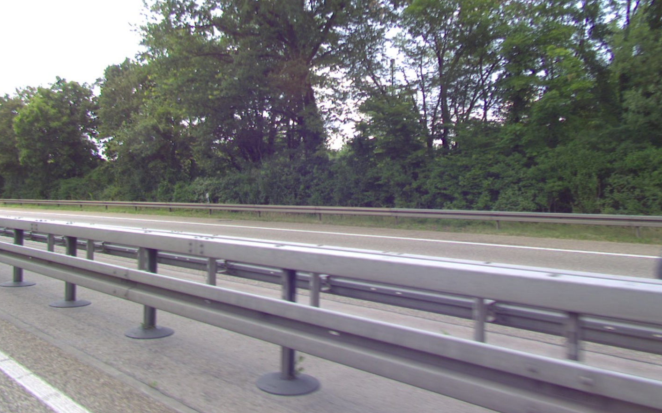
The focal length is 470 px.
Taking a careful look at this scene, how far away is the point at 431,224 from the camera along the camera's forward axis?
1858cm

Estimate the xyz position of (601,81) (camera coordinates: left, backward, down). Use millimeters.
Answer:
(-11436, -20008, -5178)

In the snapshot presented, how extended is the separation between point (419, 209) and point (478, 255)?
9.51 metres

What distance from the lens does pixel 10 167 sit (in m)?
46.8

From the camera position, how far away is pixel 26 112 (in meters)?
45.1

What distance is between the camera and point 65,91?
44028 millimetres

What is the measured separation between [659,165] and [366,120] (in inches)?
434

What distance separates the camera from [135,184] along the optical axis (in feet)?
112

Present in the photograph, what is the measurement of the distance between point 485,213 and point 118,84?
105 ft

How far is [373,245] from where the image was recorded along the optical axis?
14.5 meters

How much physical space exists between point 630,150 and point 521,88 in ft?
13.6

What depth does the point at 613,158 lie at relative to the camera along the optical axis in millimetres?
16507

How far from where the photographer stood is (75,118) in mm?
45326

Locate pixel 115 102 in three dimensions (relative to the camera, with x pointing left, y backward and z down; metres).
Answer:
(17.61, -37.02, -8.24)

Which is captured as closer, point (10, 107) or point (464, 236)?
point (464, 236)

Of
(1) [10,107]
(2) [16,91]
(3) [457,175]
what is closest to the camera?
(3) [457,175]

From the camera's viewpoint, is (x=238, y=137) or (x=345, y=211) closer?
(x=345, y=211)

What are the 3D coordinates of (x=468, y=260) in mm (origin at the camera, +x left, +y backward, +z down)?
(-3308, -11477, 1247)

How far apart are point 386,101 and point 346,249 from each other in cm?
1399

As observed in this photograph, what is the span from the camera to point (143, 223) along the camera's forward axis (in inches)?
1004

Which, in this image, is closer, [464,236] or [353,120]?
[464,236]

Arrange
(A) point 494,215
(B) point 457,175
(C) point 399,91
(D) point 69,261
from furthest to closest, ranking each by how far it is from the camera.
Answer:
(C) point 399,91, (B) point 457,175, (A) point 494,215, (D) point 69,261

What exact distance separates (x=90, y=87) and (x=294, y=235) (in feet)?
129
